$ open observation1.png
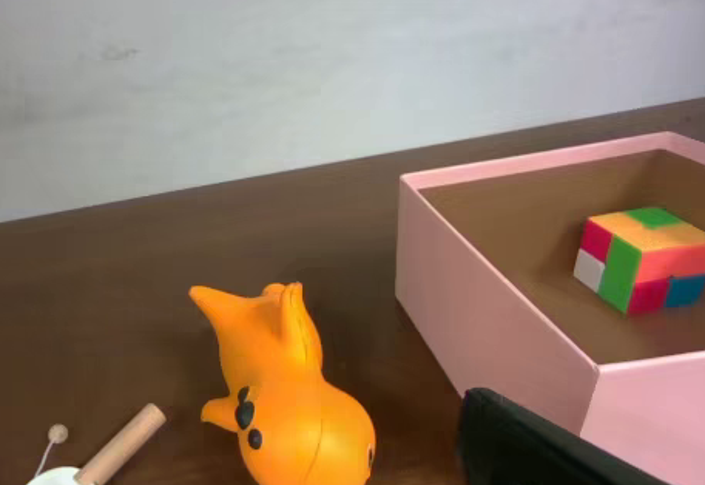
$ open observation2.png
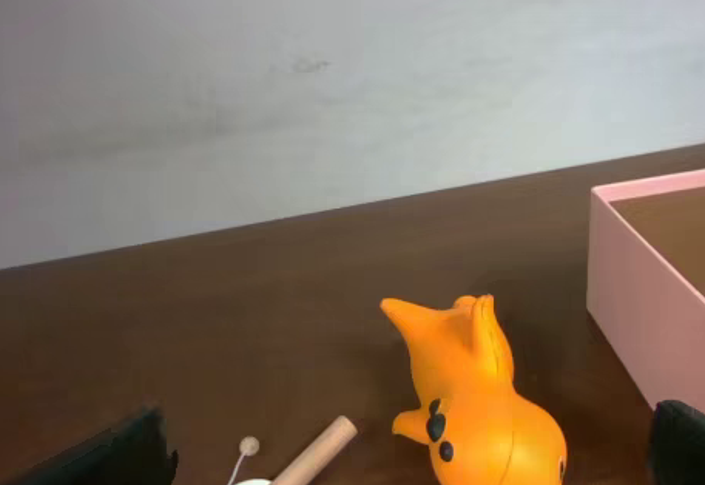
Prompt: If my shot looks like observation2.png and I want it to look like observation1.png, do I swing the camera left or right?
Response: Right.

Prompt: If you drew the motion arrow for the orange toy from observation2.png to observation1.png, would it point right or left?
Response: Left.

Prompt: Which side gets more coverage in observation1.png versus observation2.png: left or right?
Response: Right.

